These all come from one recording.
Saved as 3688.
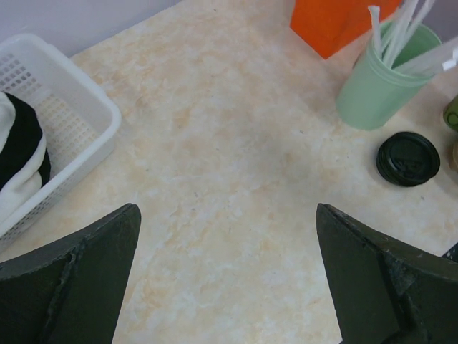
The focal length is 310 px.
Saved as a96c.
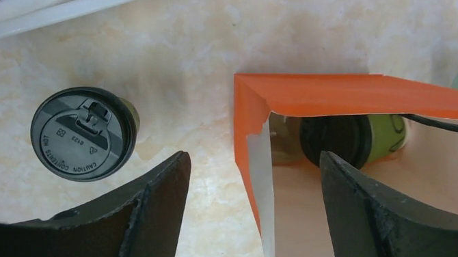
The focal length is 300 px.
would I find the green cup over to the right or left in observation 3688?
Right.
